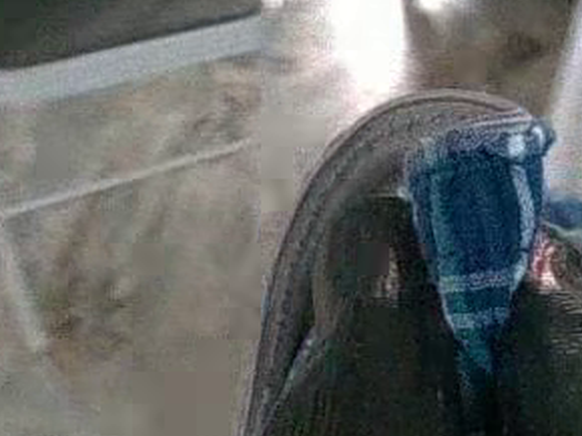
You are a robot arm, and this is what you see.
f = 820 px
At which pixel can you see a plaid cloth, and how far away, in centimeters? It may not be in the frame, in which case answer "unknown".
<474, 207>, 6.9 cm
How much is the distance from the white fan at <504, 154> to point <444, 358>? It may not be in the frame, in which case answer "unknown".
unknown
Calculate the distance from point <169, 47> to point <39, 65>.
13.2 cm
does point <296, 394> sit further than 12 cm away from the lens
no
